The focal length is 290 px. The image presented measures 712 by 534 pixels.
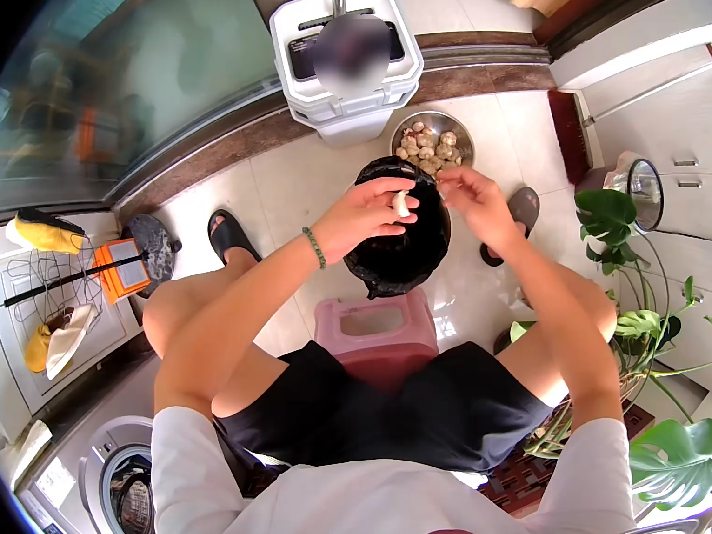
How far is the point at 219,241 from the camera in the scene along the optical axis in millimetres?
770

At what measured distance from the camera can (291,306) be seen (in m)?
0.83

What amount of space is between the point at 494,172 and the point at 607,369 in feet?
2.27

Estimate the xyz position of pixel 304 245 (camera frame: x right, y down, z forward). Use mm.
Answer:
(-59, -24, 320)

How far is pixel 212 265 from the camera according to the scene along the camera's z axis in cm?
78.4

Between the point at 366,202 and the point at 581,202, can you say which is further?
the point at 581,202

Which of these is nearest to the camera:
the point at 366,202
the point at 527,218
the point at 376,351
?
the point at 366,202

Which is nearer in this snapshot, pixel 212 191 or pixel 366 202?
pixel 366 202

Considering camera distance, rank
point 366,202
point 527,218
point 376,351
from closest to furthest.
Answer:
1. point 366,202
2. point 376,351
3. point 527,218

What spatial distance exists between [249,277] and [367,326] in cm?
41.0

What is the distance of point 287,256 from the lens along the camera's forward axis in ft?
1.02

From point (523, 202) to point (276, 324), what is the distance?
0.83 m

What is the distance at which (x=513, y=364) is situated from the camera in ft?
1.26

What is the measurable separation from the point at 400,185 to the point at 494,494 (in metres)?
0.82

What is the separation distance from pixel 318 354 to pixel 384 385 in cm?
14.3

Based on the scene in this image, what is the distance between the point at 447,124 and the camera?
0.75 metres

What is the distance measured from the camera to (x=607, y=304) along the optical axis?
1.025 ft

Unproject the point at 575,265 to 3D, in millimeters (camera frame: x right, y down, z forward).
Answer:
(808, -13, 831)

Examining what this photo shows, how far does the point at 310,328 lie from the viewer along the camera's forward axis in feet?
2.80

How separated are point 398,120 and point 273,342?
0.78 meters

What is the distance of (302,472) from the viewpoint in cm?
27.4

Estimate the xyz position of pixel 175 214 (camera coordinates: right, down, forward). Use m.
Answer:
(-0.609, -0.177, 0.810)

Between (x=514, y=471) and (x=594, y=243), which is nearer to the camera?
(x=514, y=471)
